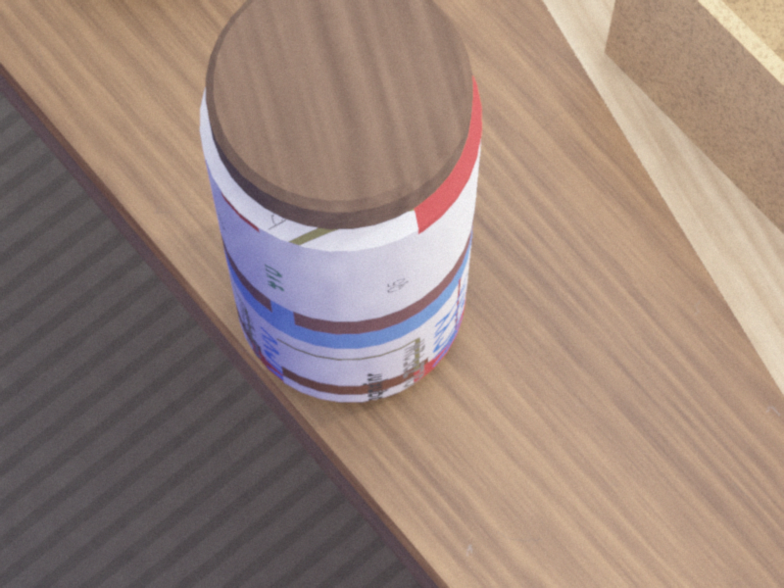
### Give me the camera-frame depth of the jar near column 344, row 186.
The depth is 487mm.

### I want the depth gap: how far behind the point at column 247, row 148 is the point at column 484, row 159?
161mm, approximately.

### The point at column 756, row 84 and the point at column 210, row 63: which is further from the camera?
That would be the point at column 756, row 84.

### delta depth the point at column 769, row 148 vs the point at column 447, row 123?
The gap is 118mm.

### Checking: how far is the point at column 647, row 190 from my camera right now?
648mm.

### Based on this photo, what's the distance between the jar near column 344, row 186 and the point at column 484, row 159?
Estimated: 169mm.

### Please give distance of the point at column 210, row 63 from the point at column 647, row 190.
It's about 190mm.

